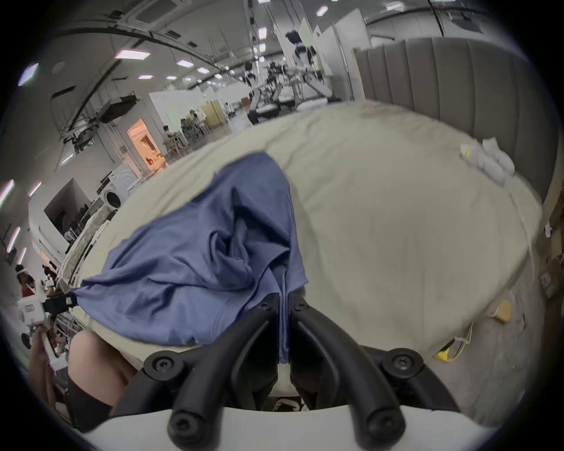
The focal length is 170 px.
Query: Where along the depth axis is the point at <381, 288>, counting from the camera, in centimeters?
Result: 13.0 centimeters.
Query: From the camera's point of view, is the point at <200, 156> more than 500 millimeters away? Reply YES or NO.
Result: YES.
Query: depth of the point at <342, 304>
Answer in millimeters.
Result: 133 millimeters.
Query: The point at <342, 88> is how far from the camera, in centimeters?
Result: 259.9 centimeters.
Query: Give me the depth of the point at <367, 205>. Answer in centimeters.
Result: 20.5 centimeters.
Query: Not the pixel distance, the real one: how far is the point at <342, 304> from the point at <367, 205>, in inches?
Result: 5.3 inches.
